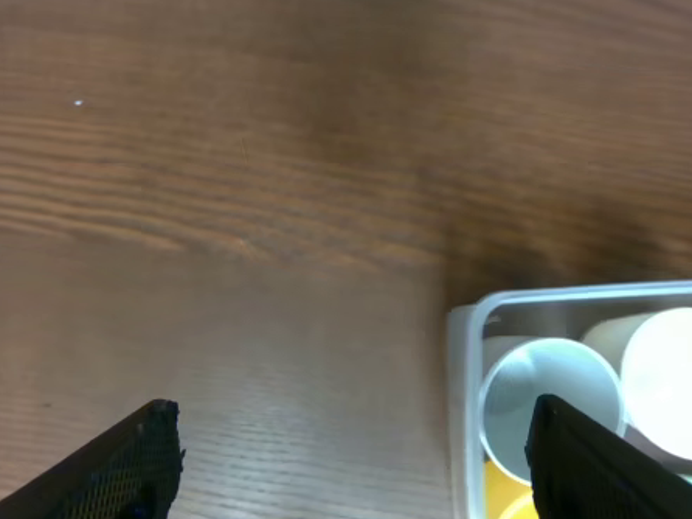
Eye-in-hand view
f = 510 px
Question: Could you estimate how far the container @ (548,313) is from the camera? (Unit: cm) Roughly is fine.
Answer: Estimated at 34 centimeters.

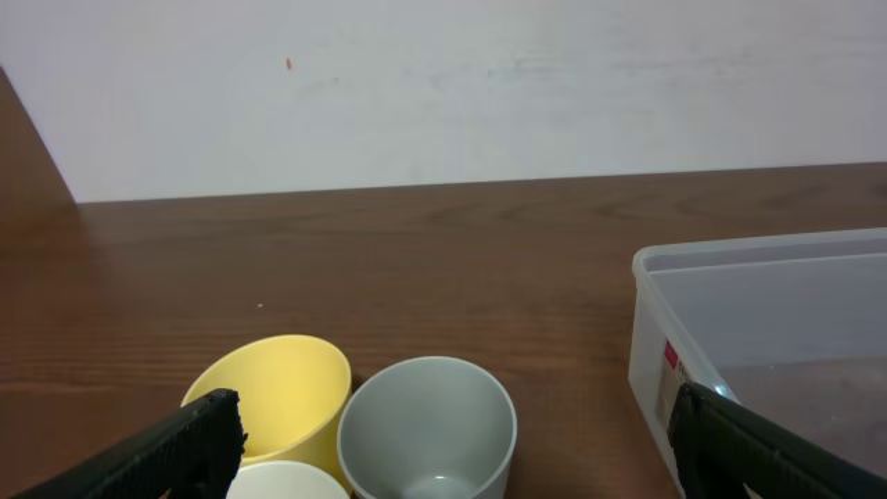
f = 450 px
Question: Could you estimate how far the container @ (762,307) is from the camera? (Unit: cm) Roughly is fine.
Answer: Estimated at 29 centimeters.

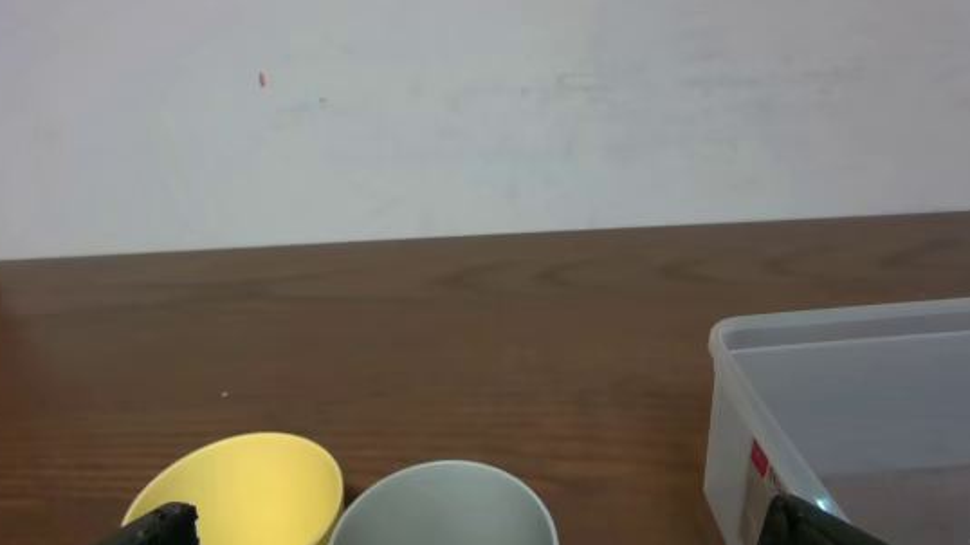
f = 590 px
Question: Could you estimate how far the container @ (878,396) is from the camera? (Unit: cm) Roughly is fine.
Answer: Estimated at 29 centimeters.

